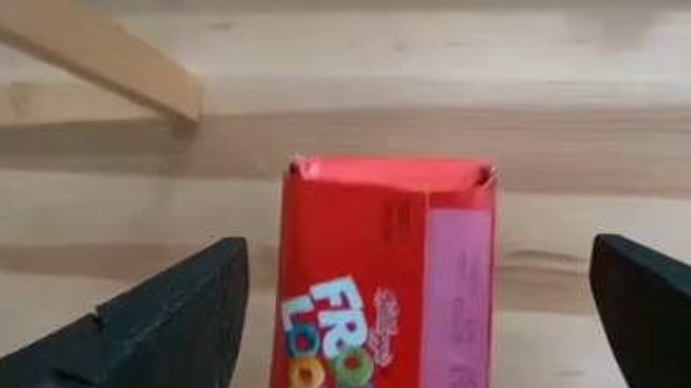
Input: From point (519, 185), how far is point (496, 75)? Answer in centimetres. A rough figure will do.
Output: ~4 centimetres
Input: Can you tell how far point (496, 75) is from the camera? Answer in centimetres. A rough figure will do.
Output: ~23 centimetres
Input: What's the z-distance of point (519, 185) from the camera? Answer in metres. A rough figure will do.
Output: ~0.22 metres
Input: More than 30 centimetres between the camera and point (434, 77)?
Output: No
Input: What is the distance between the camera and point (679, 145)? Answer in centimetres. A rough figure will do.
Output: ~21 centimetres
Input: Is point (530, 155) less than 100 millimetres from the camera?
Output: No
